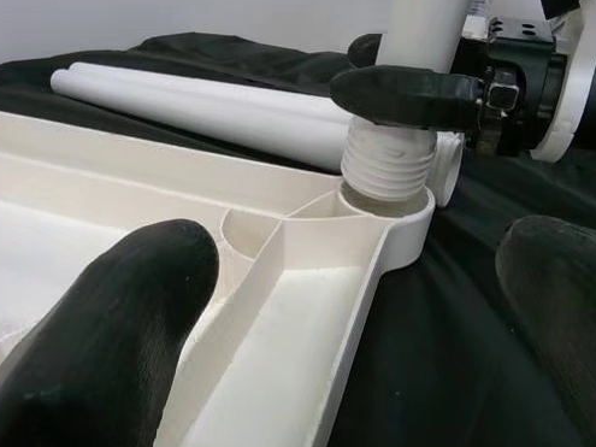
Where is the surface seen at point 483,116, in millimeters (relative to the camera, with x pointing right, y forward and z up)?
(89, 230, 51)

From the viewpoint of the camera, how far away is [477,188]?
0.385 meters

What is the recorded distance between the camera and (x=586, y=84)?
0.211 meters

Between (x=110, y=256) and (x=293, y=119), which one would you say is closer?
(x=110, y=256)

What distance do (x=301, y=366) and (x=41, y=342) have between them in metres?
0.175

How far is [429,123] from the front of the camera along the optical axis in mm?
227

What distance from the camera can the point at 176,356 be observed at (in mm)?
83

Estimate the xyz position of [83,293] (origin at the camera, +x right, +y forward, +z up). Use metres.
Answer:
(-0.031, 0.072, -0.010)

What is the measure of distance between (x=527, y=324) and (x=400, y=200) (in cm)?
18.6

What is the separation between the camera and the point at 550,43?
0.222m

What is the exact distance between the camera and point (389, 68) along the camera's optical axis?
0.228 m

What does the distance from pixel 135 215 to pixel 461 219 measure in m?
0.221

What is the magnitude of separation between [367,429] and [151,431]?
0.545 feet

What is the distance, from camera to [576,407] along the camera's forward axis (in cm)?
7.6

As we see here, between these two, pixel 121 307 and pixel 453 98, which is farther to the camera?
pixel 453 98

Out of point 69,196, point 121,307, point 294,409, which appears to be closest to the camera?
point 121,307

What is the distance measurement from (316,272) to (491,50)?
14.7cm

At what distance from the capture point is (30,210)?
33.3 cm

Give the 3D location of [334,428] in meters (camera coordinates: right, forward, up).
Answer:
(0.016, 0.219, -0.090)

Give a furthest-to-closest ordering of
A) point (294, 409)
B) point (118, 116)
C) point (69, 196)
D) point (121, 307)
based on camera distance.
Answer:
point (118, 116), point (69, 196), point (294, 409), point (121, 307)

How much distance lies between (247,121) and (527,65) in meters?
0.229

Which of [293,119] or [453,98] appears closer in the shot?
[453,98]

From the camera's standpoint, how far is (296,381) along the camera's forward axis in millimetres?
221
